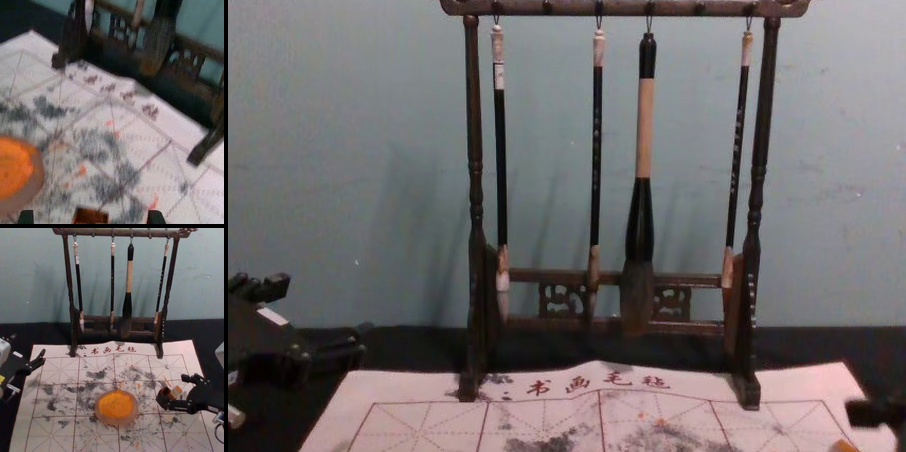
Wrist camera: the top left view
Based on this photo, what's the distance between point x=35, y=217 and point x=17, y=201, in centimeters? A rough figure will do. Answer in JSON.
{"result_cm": 2}
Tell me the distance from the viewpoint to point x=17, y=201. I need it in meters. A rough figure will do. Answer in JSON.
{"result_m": 0.24}
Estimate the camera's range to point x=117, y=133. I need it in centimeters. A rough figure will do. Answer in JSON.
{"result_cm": 33}
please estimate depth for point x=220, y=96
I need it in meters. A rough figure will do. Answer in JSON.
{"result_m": 0.30}
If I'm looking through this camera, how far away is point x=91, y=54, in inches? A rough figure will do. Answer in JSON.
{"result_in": 19}
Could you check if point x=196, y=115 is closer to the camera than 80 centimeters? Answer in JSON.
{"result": true}
